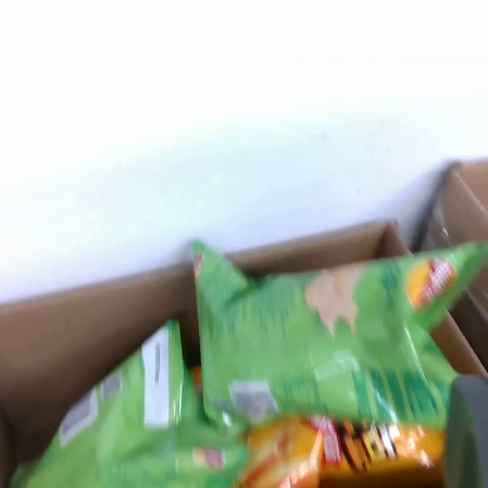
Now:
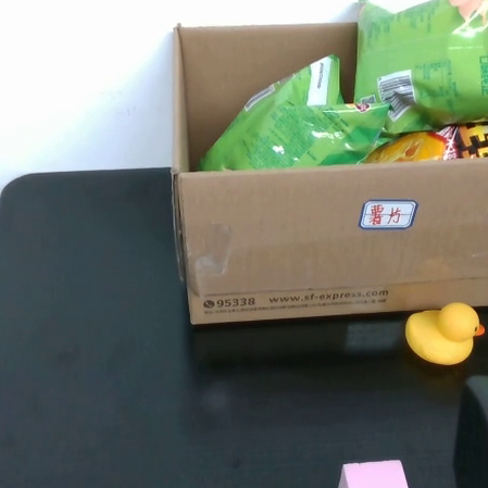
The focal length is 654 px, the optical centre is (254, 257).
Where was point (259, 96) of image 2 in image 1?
[77, 418]
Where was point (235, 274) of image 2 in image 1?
out of view
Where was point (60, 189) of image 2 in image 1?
out of view
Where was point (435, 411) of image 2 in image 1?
out of view
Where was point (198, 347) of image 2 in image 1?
out of view
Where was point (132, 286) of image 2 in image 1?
out of view
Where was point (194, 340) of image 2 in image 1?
out of view
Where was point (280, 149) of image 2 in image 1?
out of view
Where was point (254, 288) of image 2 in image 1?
out of view
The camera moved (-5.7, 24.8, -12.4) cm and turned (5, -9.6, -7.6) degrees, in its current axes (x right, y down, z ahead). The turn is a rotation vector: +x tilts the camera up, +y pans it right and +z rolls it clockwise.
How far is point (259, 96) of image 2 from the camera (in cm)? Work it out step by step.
Match in image 1: (77, 418)
Lens distortion: small
Corrected for the turn = (77, 418) rotated by (-5, 9.6, 7.6) degrees = (164, 456)
Parallax in y = 456 - 96 = 360 px
Pixels from centre = 456 - 257 = 199 px
Depth = (focal length * move down - pixels from centre * move ahead) / parallax = (654 * 24.8 - 199 * (-12.4)) / 360 = (16219.2 - (-2467.6)) / 360 = 18686.8 / 360 = 51.9 cm
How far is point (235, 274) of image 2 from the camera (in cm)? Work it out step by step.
Match in image 1: out of view, so can't triangulate
Depth by eye ~ 47.5 cm
